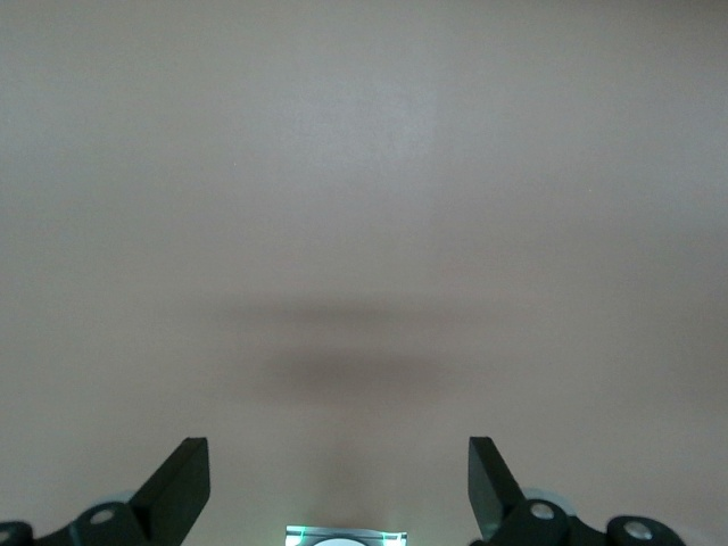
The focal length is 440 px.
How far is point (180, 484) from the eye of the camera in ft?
0.42

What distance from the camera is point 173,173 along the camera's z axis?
0.60 meters

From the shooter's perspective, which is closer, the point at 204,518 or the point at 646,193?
the point at 646,193

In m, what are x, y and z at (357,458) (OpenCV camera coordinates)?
(-0.015, 0.279, 0.677)

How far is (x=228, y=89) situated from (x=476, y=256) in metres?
0.41

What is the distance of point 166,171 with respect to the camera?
60.1 centimetres

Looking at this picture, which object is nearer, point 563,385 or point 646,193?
point 646,193

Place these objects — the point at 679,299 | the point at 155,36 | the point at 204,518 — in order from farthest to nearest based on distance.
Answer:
the point at 204,518 → the point at 679,299 → the point at 155,36

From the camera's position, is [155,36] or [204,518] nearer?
[155,36]

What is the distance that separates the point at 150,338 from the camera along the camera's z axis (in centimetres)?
64.3

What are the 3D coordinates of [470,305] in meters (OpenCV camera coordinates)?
(0.148, 0.039, 0.634)

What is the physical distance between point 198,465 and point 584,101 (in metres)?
0.63

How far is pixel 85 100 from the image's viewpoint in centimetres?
58.5

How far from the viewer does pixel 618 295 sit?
63.1 centimetres

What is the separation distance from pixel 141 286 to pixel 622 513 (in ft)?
2.67

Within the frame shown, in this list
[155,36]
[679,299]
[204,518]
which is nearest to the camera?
[155,36]

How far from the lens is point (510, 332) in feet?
2.10

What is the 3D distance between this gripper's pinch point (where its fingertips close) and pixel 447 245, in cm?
48.3

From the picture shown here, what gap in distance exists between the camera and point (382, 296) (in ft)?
2.07

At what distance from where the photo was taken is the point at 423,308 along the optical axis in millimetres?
635

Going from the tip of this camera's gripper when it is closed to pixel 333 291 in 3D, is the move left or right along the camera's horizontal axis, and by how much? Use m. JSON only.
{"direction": "left", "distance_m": 0.038}

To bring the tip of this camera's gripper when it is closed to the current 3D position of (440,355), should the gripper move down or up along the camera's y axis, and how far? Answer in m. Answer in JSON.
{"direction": "down", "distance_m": 0.051}

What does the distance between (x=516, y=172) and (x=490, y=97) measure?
0.346ft

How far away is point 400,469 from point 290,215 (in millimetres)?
420

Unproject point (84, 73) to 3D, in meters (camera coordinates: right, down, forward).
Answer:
(-0.375, -0.271, 0.579)

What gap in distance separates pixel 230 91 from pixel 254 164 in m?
0.10

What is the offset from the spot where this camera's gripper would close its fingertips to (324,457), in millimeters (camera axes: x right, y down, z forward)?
(-55, 215, 513)
